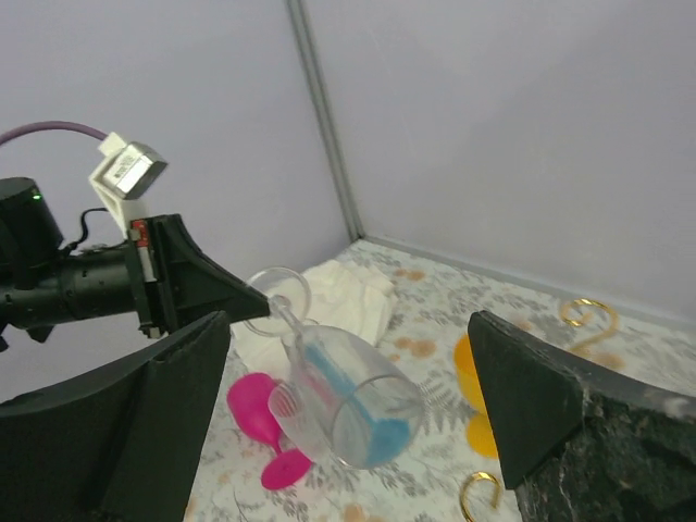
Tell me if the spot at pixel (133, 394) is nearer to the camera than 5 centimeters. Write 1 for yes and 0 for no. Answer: 0
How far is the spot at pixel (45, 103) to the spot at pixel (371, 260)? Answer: 68.2 centimeters
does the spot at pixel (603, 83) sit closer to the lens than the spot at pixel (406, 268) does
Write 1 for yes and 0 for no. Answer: 1
